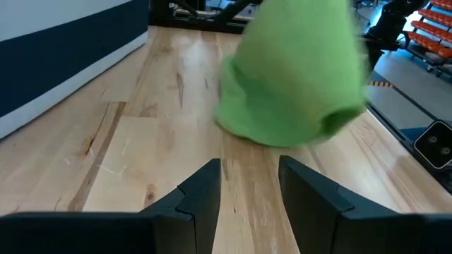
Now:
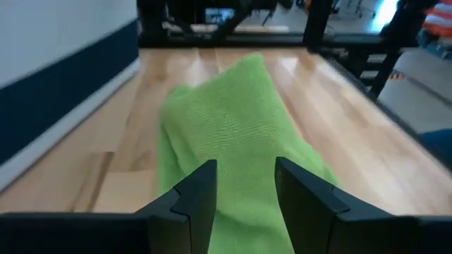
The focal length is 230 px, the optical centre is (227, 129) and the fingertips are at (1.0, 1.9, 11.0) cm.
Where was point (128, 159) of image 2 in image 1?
[138, 108]
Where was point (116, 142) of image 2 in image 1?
[128, 95]
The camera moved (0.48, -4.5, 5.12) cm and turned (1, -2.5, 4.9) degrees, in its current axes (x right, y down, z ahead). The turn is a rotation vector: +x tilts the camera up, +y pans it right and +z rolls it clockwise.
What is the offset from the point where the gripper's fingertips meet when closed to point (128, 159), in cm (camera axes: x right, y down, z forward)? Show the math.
Same point in image 1: (138, 108)
Lens distortion: small
Corrected for the turn = (138, 108) rotated by (-1, 2.5, -4.9) degrees = (148, 119)
Shift in y = 119 − 159 = -40 px
Pixels from centre = 119 − 129 = -10 px
Depth = (focal length × move down − pixels from centre × move ahead) ÷ shift = (230 × (-4.5) − (-10) × 5.12) ÷ (-40) = (-1035 − (-51.2)) ÷ (-40) = -983.8 ÷ (-40) = 24.6 cm
Right of the camera ≈ -10.8 cm
Down from the camera ≈ 3.2 cm
Offset = (right, down, depth) − fingertips = (-10.8, 3.2, 24.6) − (1.0, 1.9, 11.0) = (-11.8, 1.3, 13.6) cm
Would closing now pinch that exact spot? no
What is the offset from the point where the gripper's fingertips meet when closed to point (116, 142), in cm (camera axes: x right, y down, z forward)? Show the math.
Same point in image 1: (128, 95)
Lens distortion: small
Corrected for the turn = (128, 95) rotated by (-1, 2.5, -4.9) degrees = (138, 108)
Shift in y = 108 − 142 = -34 px
Pixels from centre = 108 − 129 = -21 px
Depth = (focal length × move down − pixels from centre × move ahead) ÷ shift = (230 × (-4.5) − (-21) × 5.12) ÷ (-34) = (-1035 − (-107.52)) ÷ (-34) = -927.48 ÷ (-34) = 27.3 cm
Right of the camera ≈ -13.4 cm
Down from the camera ≈ 1.6 cm
Offset = (right, down, depth) − fingertips = (-13.4, 1.6, 27.3) − (1.0, 1.9, 11.0) = (-14.4, -0.3, 16.3) cm
Would closing now pinch that exact spot? no
